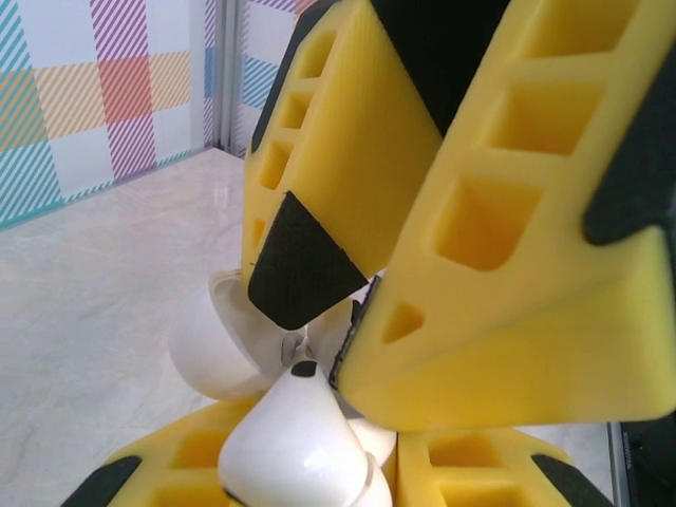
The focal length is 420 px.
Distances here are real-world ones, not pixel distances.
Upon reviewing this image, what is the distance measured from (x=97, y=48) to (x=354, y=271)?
0.62 m

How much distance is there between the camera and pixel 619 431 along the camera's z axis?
1.416 ft

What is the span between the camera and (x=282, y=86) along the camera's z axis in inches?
3.51

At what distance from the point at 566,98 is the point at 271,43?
78.1 centimetres

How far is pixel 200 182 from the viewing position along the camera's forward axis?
0.68 m

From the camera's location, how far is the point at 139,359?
392mm

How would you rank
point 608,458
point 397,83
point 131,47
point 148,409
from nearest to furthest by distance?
point 397,83 < point 148,409 < point 608,458 < point 131,47

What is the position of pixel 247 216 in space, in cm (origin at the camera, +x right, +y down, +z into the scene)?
(-1.7, -0.8, 8.4)

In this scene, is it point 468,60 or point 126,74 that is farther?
point 126,74

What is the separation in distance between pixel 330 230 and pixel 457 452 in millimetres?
45

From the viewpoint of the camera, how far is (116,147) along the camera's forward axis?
63.7 centimetres

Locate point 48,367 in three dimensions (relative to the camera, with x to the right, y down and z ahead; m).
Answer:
(-0.254, 0.100, 0.367)

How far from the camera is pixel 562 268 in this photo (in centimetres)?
3.5

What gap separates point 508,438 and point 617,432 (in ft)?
1.57

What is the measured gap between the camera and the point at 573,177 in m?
0.04

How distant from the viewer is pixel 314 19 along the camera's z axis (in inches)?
3.43

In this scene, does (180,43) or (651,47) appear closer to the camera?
(651,47)

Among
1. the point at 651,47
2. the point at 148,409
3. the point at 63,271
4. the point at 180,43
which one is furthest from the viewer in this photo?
the point at 180,43

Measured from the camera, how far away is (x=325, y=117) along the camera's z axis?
7.5cm

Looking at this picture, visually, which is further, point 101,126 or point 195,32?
point 195,32

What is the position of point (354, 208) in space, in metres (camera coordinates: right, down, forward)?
(0.005, -0.009, 0.084)

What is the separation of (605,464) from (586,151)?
1.587ft

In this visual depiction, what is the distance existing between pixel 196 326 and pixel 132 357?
0.37 m
